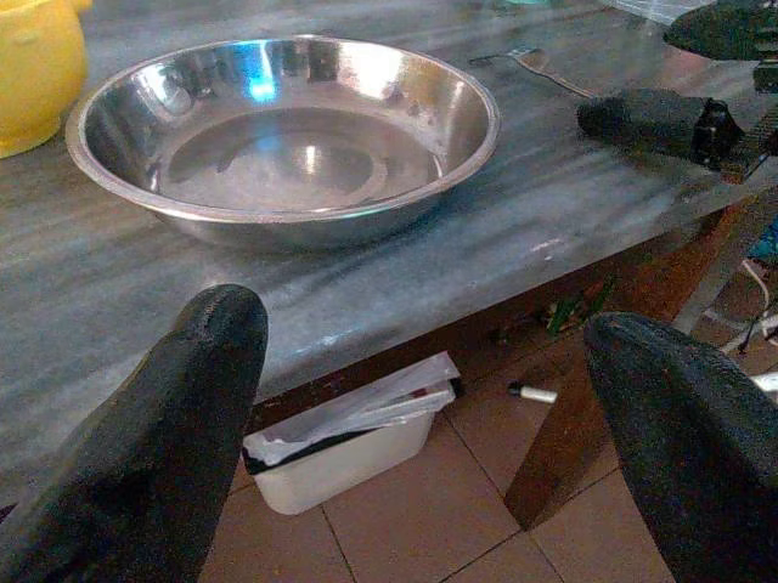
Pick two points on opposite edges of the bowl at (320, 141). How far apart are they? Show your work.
Actual size ≈ 15.4 cm
Endpoints: (70, 154), (497, 133)
Size in the image = √((497 - 70)² + (154 - 133)²) = 428 px
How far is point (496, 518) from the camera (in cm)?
79.1
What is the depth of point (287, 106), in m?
0.244
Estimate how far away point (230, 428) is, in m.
0.080
